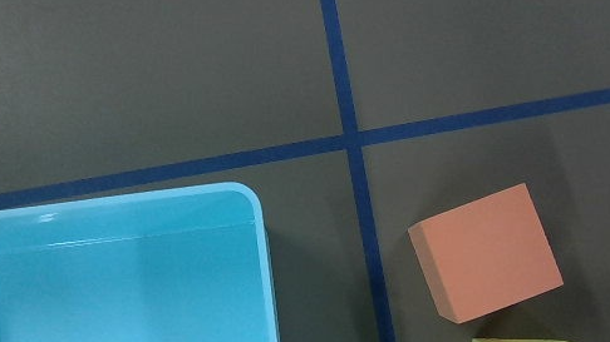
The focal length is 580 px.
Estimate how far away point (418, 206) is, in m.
0.38
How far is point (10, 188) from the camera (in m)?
0.39
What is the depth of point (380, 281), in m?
0.38
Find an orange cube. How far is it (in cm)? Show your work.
Location: (486, 256)
Endpoints: (465, 204), (504, 306)
Span in the image = sqrt((504 - 465)^2 + (306 - 204)^2) = 109 px
Physical span ≈ 6.0 cm
Distance from the camera = focal length * physical span / span in the image = 580 * 6.0 / 109 = 31.9 cm
